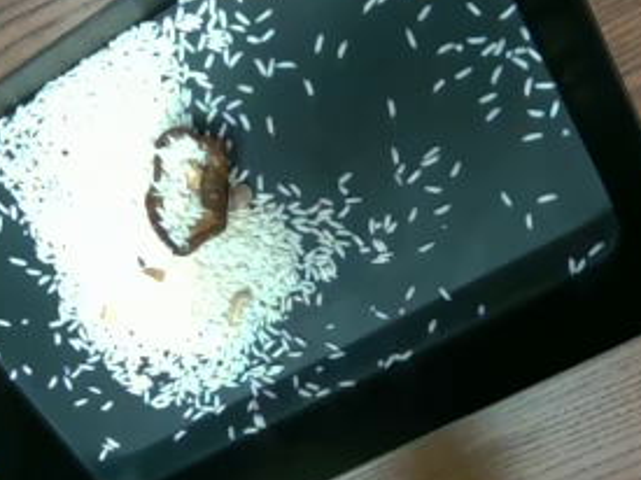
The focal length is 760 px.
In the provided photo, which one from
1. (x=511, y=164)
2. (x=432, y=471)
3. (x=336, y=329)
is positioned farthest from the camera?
(x=432, y=471)

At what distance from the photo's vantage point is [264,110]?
276 mm

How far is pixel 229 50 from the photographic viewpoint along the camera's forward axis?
26.8 centimetres

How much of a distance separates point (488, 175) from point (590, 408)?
0.383ft

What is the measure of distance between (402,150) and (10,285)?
0.17 meters

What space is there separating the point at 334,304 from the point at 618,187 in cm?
11.4

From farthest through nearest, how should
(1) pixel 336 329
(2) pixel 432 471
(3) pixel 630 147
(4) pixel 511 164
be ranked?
1. (2) pixel 432 471
2. (1) pixel 336 329
3. (4) pixel 511 164
4. (3) pixel 630 147

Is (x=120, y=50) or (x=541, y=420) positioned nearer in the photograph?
(x=120, y=50)

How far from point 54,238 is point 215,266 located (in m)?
0.06

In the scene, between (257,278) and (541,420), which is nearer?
(257,278)

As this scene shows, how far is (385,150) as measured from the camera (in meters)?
0.28

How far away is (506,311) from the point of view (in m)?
0.31

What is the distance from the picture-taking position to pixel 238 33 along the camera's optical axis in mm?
266

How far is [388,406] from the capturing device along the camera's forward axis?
0.31 m

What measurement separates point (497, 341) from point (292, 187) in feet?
0.33

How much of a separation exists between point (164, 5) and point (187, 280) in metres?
0.10

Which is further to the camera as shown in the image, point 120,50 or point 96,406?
point 96,406

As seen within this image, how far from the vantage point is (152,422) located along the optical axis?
324mm

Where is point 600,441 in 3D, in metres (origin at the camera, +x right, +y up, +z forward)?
(0.120, -0.088, 0.336)

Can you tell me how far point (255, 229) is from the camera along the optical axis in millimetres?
293

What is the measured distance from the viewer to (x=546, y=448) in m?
0.34

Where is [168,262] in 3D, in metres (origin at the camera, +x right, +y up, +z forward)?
(-0.060, -0.009, 0.296)

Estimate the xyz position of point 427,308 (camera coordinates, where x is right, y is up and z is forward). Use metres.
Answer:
(0.042, -0.028, 0.308)
